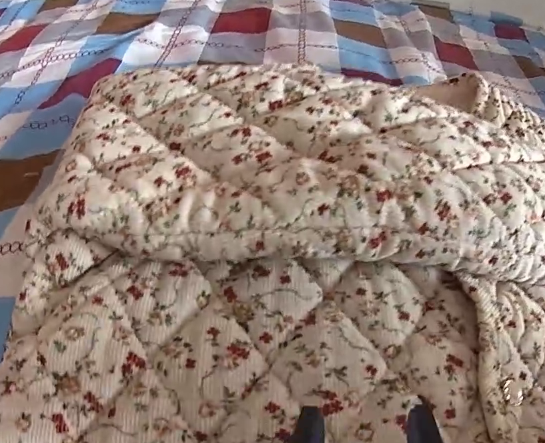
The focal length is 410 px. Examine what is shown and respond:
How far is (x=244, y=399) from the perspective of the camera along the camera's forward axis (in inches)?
6.30

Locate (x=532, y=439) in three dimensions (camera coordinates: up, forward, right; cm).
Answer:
(-9.8, 14.2, 11.9)

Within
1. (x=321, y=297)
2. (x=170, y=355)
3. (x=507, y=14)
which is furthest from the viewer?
(x=507, y=14)

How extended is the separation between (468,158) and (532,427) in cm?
15.1

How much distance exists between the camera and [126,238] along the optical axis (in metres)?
0.190

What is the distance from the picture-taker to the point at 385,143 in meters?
0.212

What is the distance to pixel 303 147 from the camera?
8.79 inches

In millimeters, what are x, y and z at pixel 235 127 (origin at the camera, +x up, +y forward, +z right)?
(55, 236, -23)

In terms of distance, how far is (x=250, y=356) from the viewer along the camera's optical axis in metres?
0.173

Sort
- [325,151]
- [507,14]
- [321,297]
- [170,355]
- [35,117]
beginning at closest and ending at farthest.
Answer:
[170,355]
[321,297]
[325,151]
[35,117]
[507,14]

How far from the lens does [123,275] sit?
19.4 cm

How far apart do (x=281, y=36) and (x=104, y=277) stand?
0.384 metres

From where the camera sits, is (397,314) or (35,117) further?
(35,117)

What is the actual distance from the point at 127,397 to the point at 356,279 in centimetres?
12.5

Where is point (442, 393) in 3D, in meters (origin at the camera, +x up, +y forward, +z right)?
(-0.077, 0.161, 0.076)

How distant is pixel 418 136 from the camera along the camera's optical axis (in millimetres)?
221

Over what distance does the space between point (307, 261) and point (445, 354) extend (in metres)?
0.084

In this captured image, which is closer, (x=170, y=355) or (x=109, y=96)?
(x=170, y=355)

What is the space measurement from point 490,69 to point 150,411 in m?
0.620

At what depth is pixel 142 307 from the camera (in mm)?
183

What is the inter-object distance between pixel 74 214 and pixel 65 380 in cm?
7.9

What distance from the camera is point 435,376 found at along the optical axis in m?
0.167

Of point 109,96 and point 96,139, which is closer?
point 96,139
